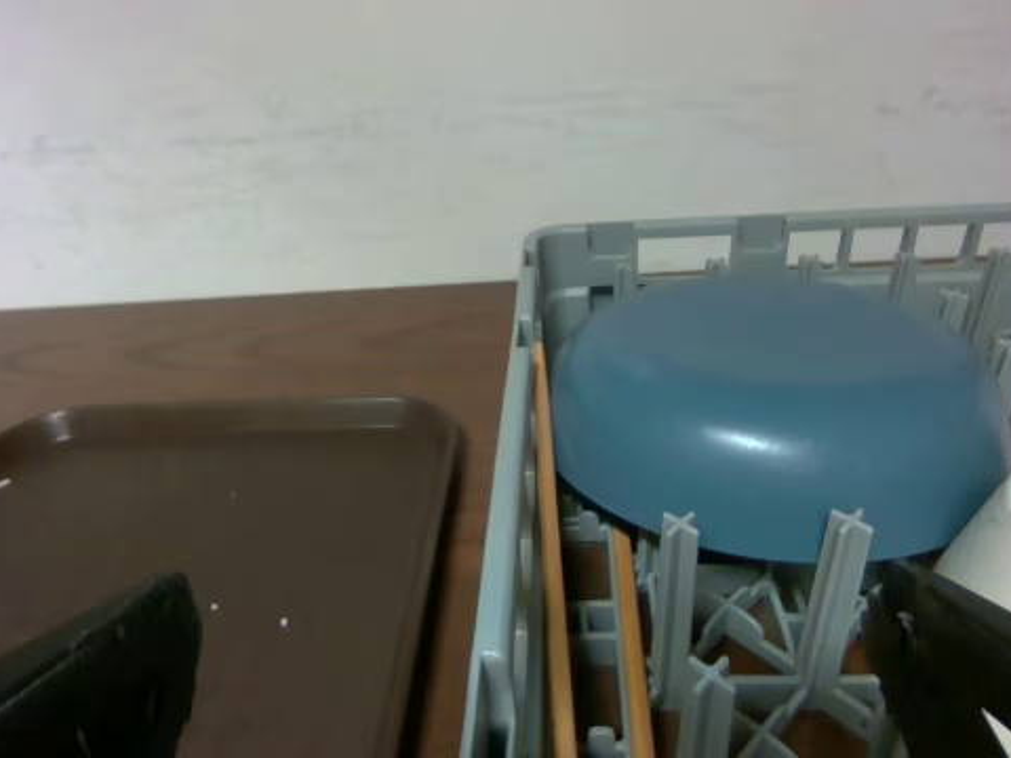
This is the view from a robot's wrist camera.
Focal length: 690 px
(1) In standard image coordinates, is the x value of the small light-blue bowl located at <769, 403> less than half the image width?
Solution: no
(2) If x were measured leftward from the right edge, which of the small light-blue bowl located at <769, 403> and the image centre would have the higher x, the object or the centre?
Solution: the centre
